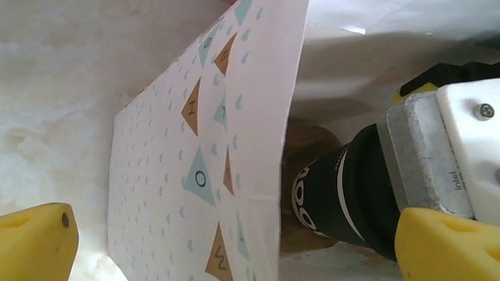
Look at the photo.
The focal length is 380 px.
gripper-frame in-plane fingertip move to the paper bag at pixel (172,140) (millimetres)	29 left, 28 down
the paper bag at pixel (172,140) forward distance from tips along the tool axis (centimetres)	8
